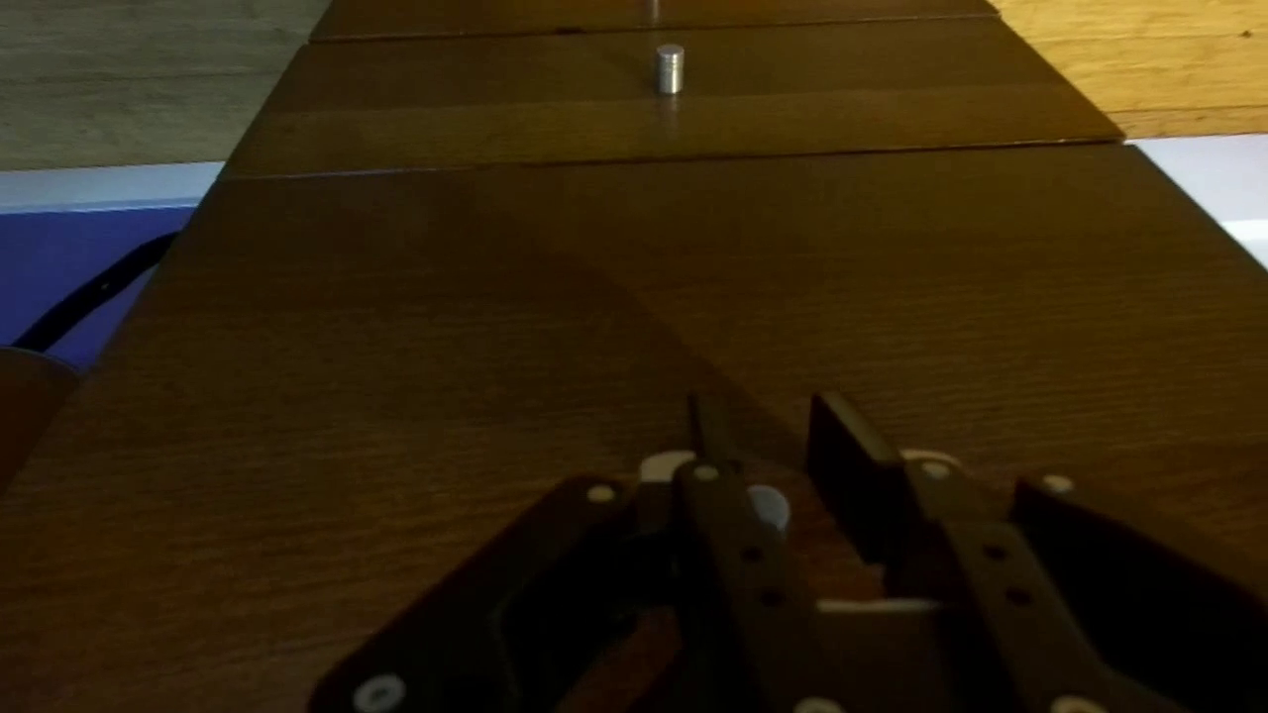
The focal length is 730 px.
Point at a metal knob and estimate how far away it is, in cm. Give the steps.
Pixel: (671, 70)
Opposite edges: (670, 44), (670, 96)
Size in the image = 96 − 44 = 52 px
True size ≈ 2.1 cm
Distance = focal length × true size / size in the image = 730 × 2.1 / 52 = 29.5 cm
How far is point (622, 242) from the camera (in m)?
0.24
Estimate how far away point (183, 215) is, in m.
1.03
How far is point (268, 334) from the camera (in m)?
0.21
